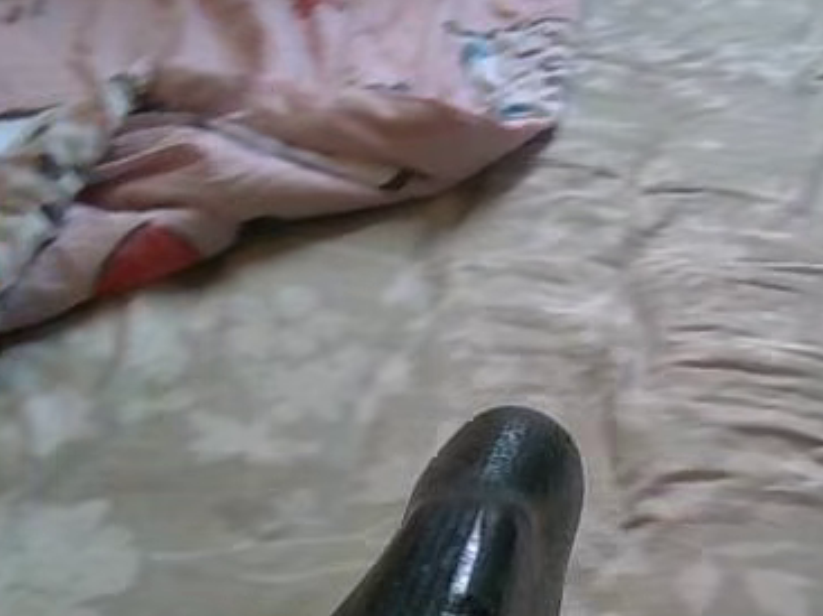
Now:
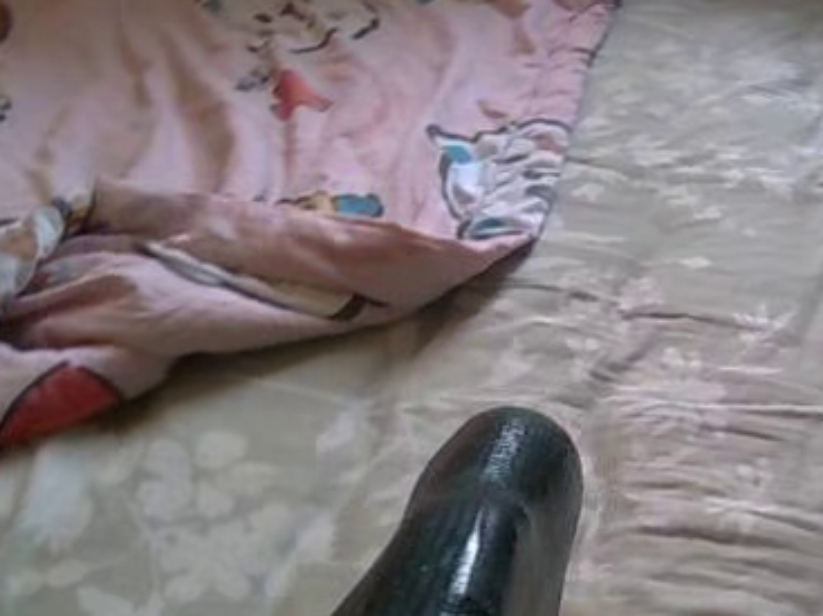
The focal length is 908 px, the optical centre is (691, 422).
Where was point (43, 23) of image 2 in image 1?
out of view
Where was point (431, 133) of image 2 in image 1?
[448, 29]
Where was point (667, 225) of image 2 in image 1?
[677, 113]
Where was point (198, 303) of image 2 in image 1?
[262, 170]
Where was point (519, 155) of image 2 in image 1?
[533, 50]
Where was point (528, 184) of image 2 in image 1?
[544, 76]
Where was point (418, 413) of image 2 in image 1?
[471, 270]
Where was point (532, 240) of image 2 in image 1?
[554, 125]
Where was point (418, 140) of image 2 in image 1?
[437, 35]
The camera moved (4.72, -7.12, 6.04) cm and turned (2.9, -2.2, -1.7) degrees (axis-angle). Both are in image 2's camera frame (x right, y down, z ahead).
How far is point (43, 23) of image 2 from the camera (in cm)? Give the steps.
Match in image 1: out of view, so can't triangulate
Estimated depth ≈ 84.9 cm
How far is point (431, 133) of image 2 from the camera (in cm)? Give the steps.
Match in image 1: (448, 29)
Lens distortion: small
Corrected for the turn = (448, 29) rotated by (-2.9, 2.2, 1.7) degrees = (500, 79)
Disparity in x = 500 - 431 = 69 px
Pixels from centre = 500 - 691 = -191 px
Depth = (focal length × move right - pixels from centre × move ahead) / disparity = (908 × 4.72 - (-191) × 6.04) / 69 = (4285.76 - (-1153.64)) / 69 = 5439.4 / 69 = 78.8 cm
